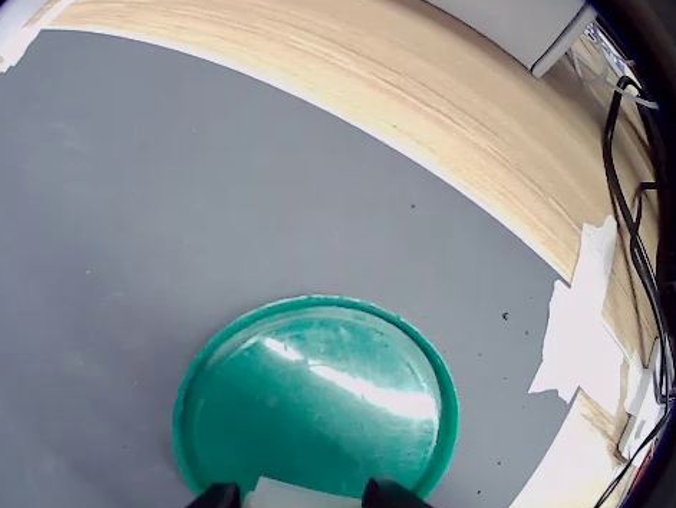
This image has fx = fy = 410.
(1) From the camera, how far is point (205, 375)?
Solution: 0.106m
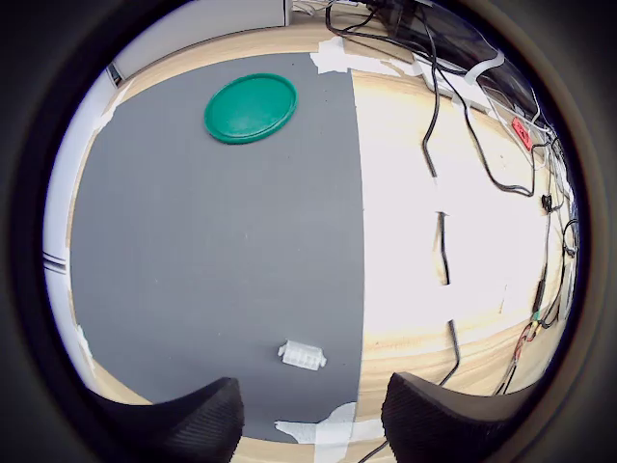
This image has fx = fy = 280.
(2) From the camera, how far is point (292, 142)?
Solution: 0.205m
